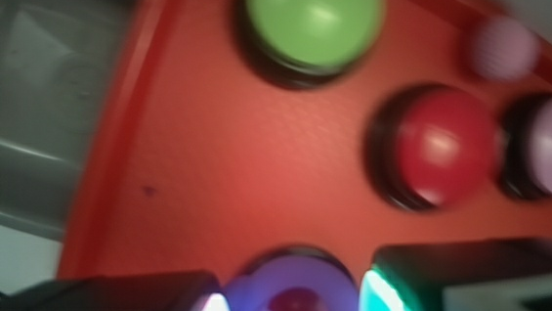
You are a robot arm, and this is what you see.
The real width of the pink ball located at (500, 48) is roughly 4.5cm.
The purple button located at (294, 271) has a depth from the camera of 17.8cm.
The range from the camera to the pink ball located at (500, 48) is 19.6cm.
